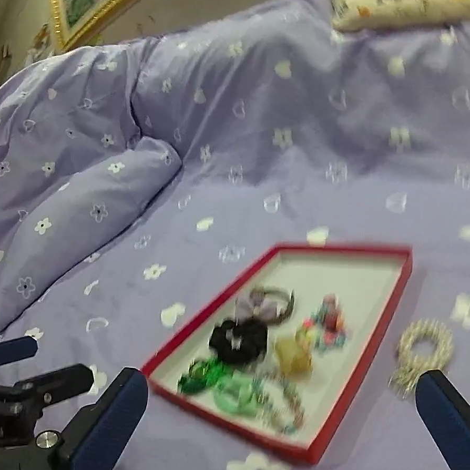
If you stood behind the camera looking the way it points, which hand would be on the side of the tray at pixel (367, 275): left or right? right
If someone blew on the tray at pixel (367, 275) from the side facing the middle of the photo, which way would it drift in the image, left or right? right
